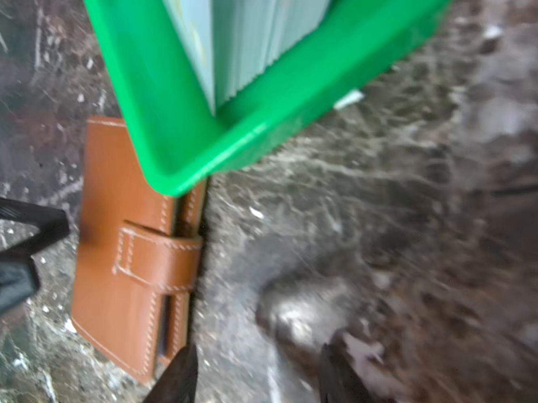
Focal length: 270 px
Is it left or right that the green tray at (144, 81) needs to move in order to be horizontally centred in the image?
Right.
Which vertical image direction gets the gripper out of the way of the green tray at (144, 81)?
Down.
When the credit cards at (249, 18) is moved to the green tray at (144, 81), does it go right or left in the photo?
Left.
